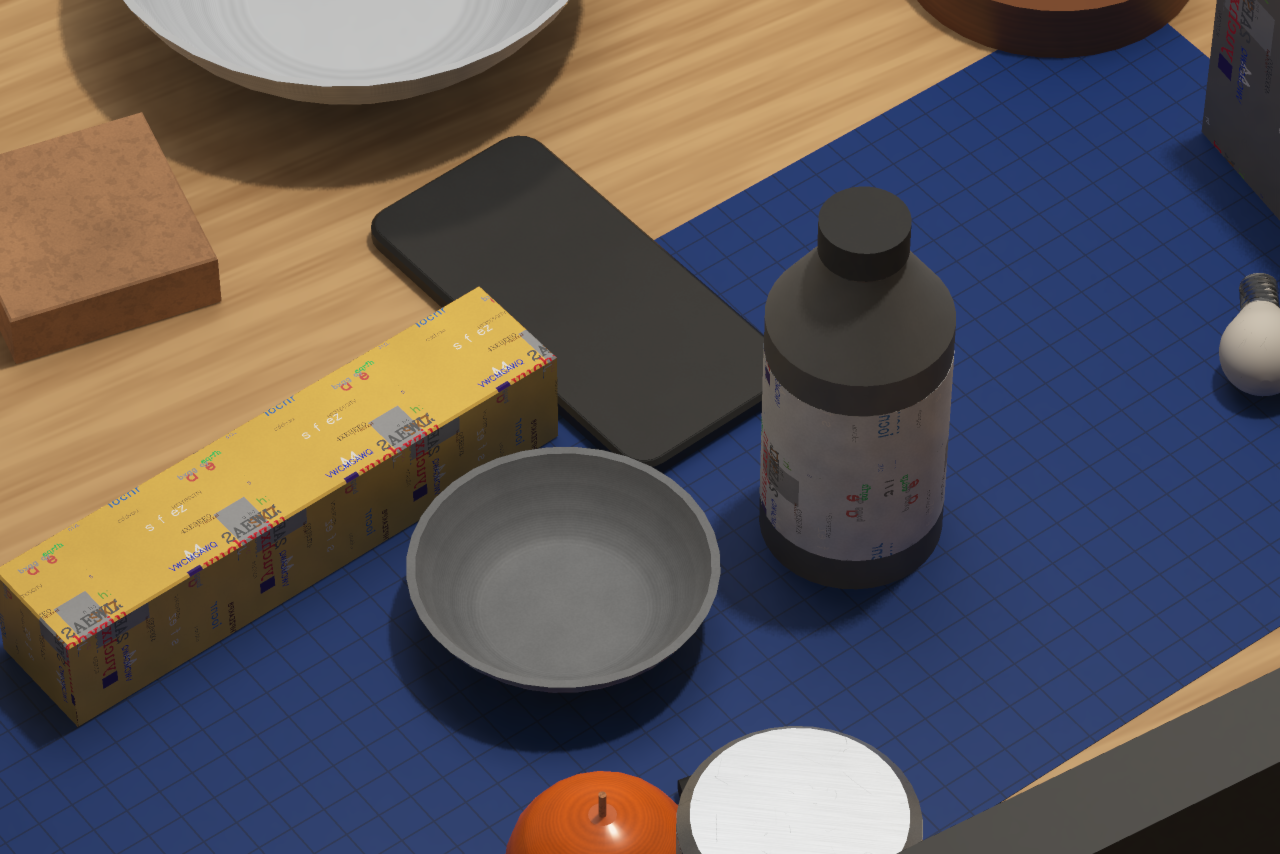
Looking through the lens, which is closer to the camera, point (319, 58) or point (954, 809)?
point (954, 809)

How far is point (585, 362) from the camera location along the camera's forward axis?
1813 mm

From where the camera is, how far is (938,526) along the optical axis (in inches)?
69.38

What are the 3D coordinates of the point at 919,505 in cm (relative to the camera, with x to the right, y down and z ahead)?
(9.3, 2.6, 173.6)

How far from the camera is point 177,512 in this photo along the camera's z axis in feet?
5.653

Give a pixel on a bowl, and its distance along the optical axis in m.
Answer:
(563, 568), 1.757 m

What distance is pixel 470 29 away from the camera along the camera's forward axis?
192.9 centimetres

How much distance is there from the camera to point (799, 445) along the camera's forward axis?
1711 millimetres

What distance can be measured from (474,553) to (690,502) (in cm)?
7.5

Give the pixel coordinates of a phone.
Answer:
(583, 299)

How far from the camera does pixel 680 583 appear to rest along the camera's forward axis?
1.741 metres

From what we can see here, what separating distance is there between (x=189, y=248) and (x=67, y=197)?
51 millimetres

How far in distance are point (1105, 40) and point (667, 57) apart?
16.2 cm

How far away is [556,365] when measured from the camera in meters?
1.773

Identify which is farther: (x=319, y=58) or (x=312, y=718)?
(x=319, y=58)

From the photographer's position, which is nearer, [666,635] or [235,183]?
[666,635]

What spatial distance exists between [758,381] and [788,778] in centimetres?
27.3

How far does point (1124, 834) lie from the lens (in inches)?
40.93

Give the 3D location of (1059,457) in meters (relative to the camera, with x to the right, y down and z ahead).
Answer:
(0.145, 0.011, 1.795)
